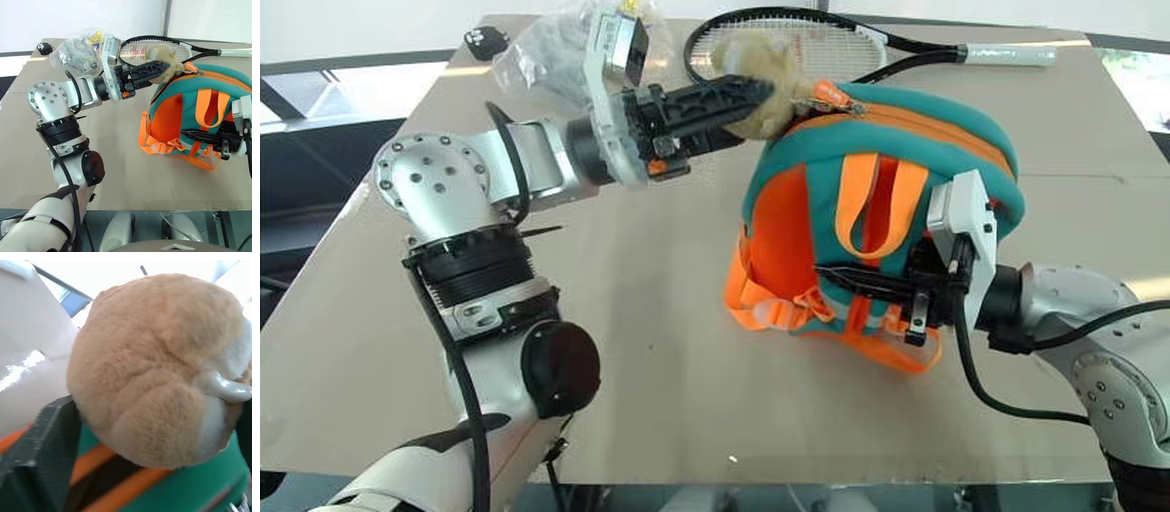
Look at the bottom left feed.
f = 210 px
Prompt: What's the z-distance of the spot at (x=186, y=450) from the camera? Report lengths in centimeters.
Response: 7.1

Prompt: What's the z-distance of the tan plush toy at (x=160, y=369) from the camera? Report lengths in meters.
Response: 0.072

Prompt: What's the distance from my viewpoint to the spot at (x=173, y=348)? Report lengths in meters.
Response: 0.070

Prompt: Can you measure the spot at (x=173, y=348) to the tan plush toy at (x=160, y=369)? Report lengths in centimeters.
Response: 0.8

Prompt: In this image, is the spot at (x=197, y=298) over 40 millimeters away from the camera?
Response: yes

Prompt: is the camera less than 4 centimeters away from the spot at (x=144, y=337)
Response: no

